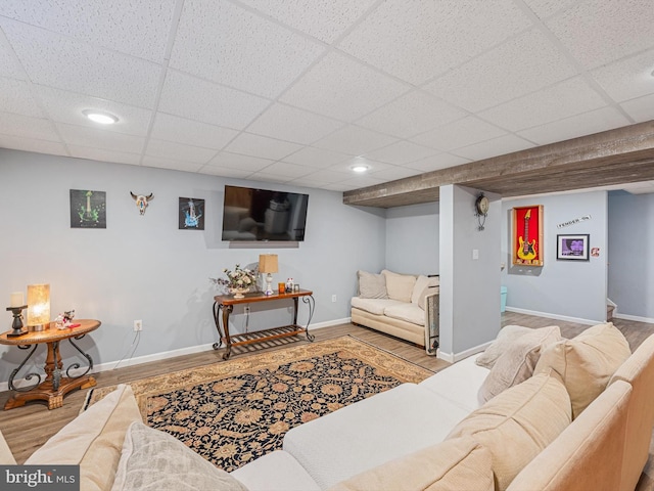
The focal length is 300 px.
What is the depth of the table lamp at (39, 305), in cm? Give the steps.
Edge pixels: (39, 284), (38, 326)
Physical span ≈ 40.0 cm
Span in pixels = √((39 - 38)² + (326 - 284)²) = 42 px
Distance = focal length × physical span / span in pixels = 300 × 40.0 / 42 = 285.7 cm
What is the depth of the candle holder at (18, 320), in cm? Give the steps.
Edge pixels: (16, 306), (16, 336)
Physical span ≈ 27.5 cm
Span in pixels = 336 - 306 = 30 px
Distance = focal length × physical span / span in pixels = 300 × 27.5 / 30 = 275.0 cm
